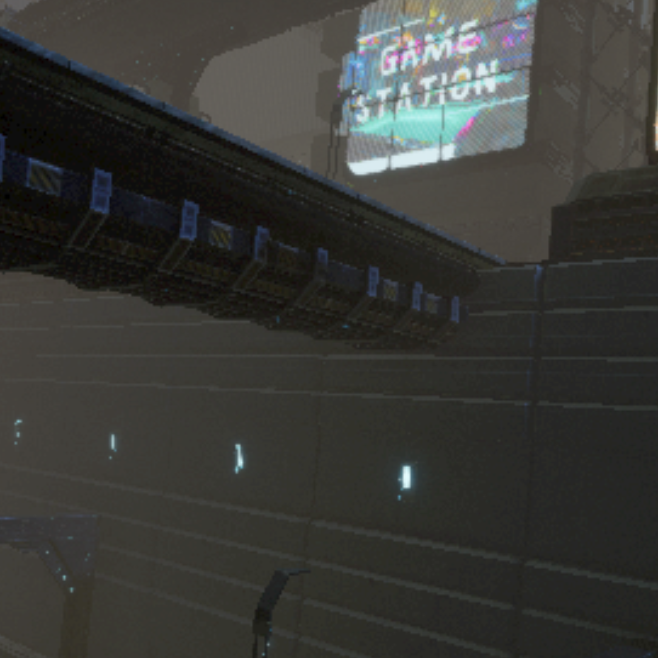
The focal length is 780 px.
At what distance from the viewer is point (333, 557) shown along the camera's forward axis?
1817 cm

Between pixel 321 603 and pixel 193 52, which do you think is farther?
pixel 193 52

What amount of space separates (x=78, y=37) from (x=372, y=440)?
2401 centimetres

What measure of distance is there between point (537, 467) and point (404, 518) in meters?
3.58

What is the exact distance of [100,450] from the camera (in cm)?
2593

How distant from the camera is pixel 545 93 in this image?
28.9 meters

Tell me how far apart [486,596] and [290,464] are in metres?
6.51

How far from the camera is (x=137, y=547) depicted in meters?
23.5

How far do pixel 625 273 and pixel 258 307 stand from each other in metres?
6.88

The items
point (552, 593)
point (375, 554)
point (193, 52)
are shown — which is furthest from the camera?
point (193, 52)

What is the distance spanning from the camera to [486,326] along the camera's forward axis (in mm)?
16305

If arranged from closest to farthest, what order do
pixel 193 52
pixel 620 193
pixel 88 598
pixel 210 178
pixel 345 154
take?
1. pixel 210 178
2. pixel 620 193
3. pixel 88 598
4. pixel 193 52
5. pixel 345 154

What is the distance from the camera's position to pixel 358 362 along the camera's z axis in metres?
18.6

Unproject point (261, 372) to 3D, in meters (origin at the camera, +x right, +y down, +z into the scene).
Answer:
(-1.70, 1.24, 20.94)

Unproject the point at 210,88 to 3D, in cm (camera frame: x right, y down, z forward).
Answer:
(-707, -1470, 5117)

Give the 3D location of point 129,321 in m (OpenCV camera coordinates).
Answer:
(-6.17, -0.10, 25.74)

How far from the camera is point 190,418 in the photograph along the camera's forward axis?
23019 mm

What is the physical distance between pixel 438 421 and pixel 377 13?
2413cm

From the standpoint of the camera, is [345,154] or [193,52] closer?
[193,52]

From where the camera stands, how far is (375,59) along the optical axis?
34806 millimetres

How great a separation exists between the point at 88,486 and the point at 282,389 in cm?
896

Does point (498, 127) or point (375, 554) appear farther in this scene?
point (498, 127)

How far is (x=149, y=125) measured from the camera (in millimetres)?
10865
